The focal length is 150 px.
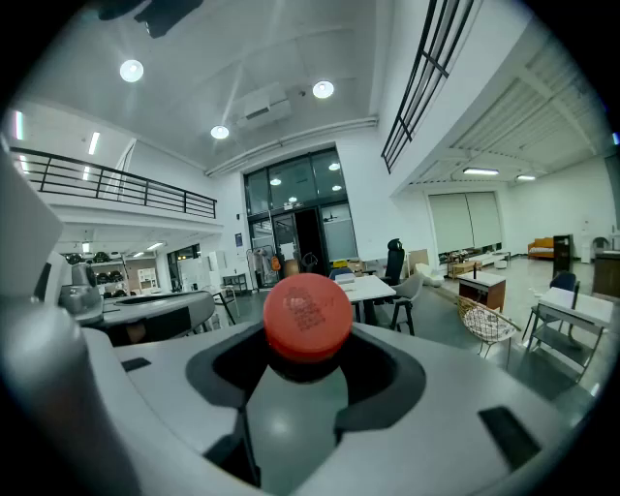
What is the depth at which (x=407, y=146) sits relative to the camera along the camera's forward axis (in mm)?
2424

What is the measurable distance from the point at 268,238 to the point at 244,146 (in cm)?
330.4

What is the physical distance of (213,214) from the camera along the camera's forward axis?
186.50 inches

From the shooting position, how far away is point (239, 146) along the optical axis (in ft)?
13.38

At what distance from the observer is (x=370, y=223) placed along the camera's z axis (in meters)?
3.89

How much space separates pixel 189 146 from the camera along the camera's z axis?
129.16 inches

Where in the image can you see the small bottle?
[307,315]

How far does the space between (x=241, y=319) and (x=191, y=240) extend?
15.066 feet

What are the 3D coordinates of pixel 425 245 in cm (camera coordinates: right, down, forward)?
(340.7, -14.8, 354.6)

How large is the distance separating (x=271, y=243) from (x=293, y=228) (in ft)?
2.94

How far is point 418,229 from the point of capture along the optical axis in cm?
357.7

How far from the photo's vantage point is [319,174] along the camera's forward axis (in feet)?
14.57

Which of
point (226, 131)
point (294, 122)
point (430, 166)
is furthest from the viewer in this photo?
point (294, 122)

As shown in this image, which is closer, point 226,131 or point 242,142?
point 226,131

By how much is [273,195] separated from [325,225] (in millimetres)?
2074

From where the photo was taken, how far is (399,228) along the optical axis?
3707mm

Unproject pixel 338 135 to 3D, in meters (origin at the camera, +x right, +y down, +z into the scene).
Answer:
(1.002, -3.716, 3.938)

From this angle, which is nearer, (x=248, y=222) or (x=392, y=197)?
(x=392, y=197)
